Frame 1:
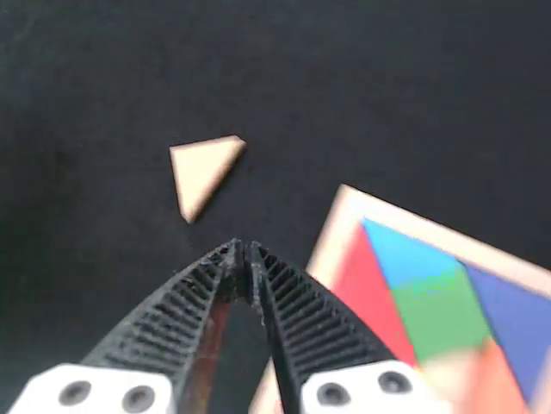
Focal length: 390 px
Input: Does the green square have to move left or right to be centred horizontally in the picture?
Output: Left.
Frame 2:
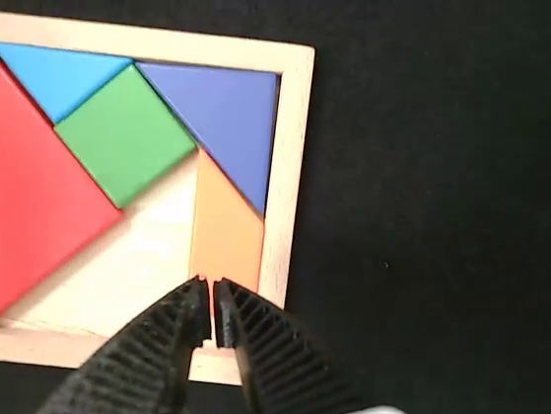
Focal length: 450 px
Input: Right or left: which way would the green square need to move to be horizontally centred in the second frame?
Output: Right.
